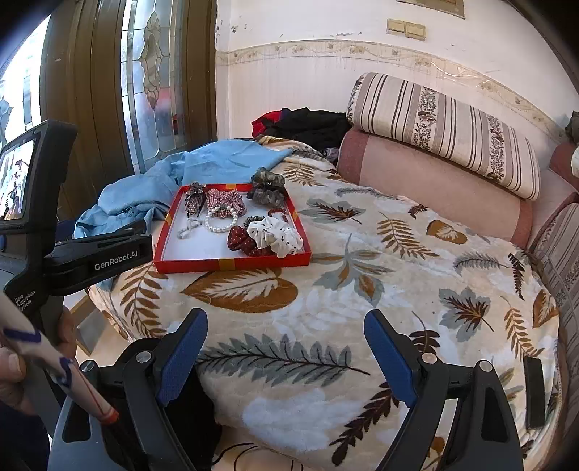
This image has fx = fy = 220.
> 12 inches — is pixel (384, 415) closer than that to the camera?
Yep.
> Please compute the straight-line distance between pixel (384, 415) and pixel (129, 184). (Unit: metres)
~0.776 metres.
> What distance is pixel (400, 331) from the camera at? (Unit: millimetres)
~280 millimetres.
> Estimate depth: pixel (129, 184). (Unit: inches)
~20.6 inches.
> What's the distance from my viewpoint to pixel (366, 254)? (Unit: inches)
~16.1 inches.
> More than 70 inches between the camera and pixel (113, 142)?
Nope.
